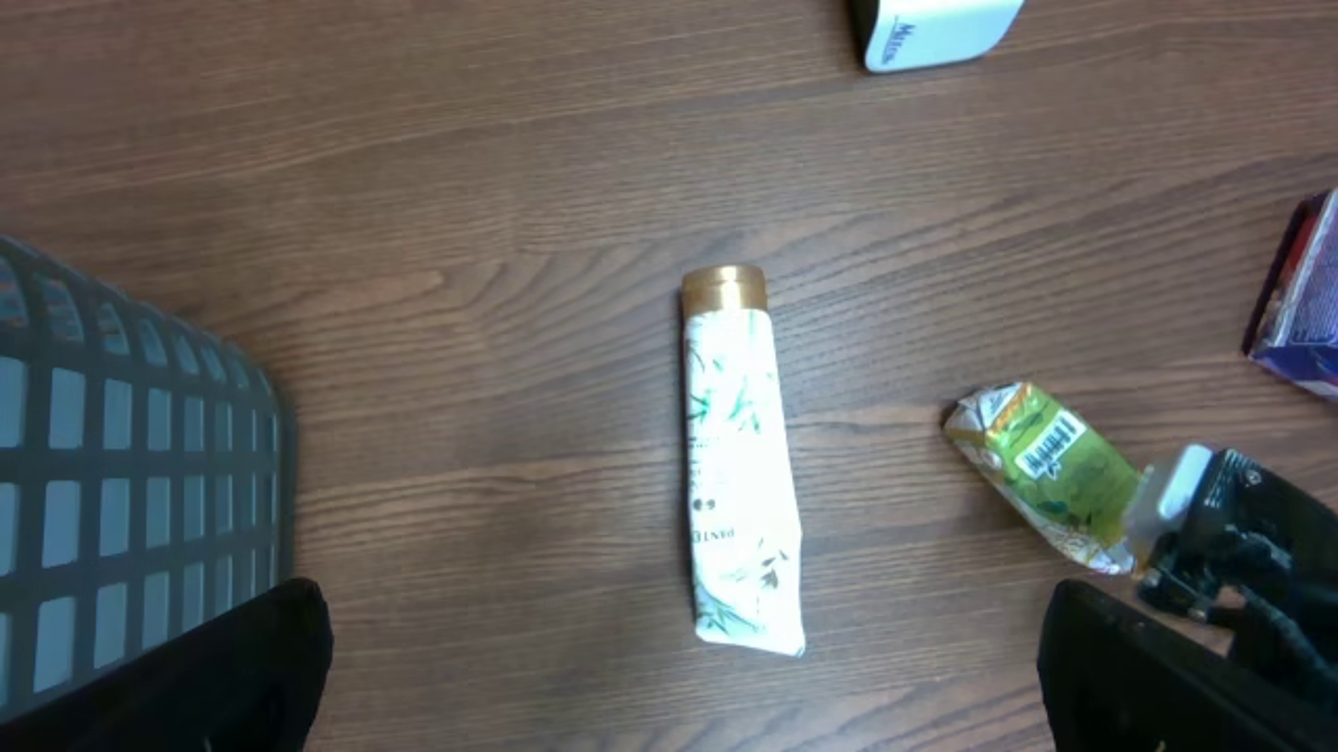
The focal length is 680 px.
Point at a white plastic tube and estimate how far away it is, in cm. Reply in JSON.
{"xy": [741, 483], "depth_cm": 35.6}
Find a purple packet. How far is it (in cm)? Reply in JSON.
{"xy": [1293, 322], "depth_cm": 40.3}
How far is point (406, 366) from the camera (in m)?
0.40
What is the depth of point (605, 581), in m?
0.39
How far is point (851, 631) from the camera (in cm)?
38.9
